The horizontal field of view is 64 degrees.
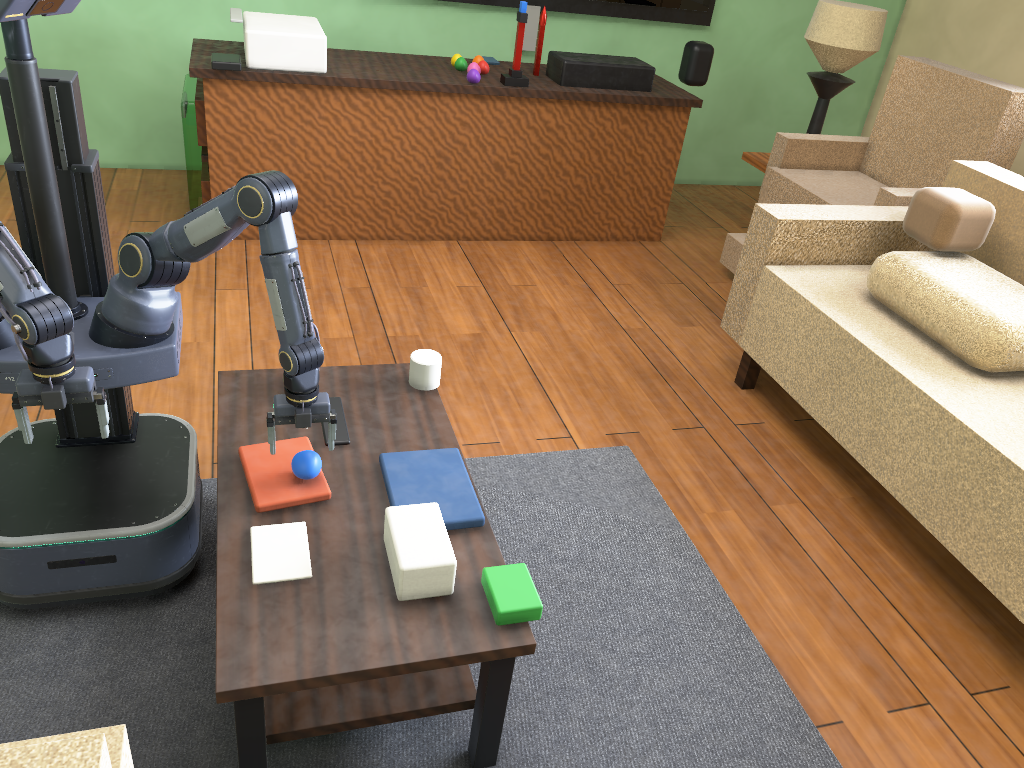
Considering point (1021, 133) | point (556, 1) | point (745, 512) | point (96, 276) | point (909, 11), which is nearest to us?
point (96, 276)

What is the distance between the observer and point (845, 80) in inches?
158.06

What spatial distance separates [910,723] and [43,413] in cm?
262.2

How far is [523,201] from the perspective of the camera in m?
4.223

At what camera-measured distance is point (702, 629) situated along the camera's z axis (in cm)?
213.8

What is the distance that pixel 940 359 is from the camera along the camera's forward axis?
2528mm

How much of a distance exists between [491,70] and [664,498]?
2.550 metres

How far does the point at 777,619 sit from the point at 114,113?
411.8 cm

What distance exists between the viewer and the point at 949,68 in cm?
377.0

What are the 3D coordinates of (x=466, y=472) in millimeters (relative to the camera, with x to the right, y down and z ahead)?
(-104, 203, 1882)

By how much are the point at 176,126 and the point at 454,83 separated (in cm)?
171.8

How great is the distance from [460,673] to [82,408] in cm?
113.3

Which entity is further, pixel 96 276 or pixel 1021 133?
pixel 1021 133

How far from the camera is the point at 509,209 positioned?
4.224 metres

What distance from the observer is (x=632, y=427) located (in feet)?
9.662

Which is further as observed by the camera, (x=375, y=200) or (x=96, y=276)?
(x=375, y=200)

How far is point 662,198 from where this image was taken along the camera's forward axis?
444.5cm

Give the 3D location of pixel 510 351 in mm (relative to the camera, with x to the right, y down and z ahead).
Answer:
(-6, -131, 3310)

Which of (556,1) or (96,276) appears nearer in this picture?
(96,276)

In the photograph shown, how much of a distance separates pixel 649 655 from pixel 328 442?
3.144ft

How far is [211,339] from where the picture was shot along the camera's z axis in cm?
310.5

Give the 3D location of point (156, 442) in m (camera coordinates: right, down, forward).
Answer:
(-0.916, 0.151, 2.118)

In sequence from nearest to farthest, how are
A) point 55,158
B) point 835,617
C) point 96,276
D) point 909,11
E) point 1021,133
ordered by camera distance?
point 55,158 < point 96,276 < point 835,617 < point 1021,133 < point 909,11
